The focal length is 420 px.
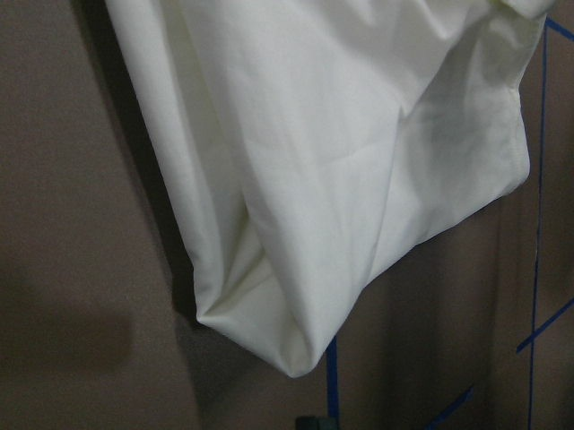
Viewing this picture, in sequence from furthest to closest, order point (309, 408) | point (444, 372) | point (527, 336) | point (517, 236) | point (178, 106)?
point (527, 336) > point (517, 236) > point (444, 372) > point (309, 408) > point (178, 106)

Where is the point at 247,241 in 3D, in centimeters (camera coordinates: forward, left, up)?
(19.9, 1.9, -1.1)

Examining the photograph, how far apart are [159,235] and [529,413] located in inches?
23.19

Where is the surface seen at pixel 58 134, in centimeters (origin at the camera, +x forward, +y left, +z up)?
(15.5, 8.5, 3.1)

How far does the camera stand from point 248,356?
22.4 cm

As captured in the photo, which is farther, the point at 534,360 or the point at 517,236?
the point at 534,360

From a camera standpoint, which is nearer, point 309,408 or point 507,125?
point 309,408

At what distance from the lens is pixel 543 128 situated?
0.515 metres

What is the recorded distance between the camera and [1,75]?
0.141m

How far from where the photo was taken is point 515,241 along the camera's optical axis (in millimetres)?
478

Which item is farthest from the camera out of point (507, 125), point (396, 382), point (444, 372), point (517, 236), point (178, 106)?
point (517, 236)

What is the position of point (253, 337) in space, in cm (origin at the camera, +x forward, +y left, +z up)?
(18.8, 1.5, -5.4)

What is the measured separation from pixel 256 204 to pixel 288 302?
0.146ft

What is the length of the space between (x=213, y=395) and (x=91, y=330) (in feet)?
0.244

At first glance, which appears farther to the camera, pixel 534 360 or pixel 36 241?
pixel 534 360

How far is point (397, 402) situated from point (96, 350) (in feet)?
0.812

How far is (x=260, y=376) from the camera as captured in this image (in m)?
0.230

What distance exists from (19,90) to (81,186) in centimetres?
3.9

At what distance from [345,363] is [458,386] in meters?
0.186

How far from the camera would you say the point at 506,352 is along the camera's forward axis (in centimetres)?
48.3

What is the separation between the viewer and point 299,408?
9.96 inches

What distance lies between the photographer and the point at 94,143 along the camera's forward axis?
16.4cm

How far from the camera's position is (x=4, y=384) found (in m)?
0.148
